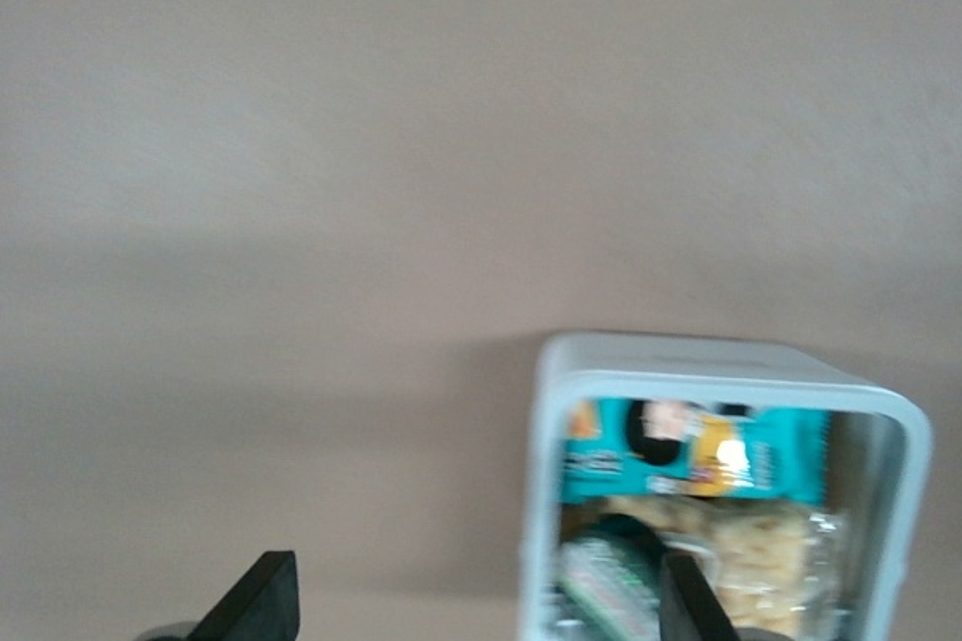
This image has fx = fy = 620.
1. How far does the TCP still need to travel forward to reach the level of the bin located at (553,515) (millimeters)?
Approximately 81mm.
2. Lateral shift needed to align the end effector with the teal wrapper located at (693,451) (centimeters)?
Estimate: 7.9cm to the right.
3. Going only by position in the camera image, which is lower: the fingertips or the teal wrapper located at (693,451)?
In the camera image, the fingertips appear lower than the teal wrapper located at (693,451).
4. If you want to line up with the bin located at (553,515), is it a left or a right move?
For the bin located at (553,515), it's right.
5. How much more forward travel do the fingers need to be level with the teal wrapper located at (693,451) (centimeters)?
Still 8.3cm.
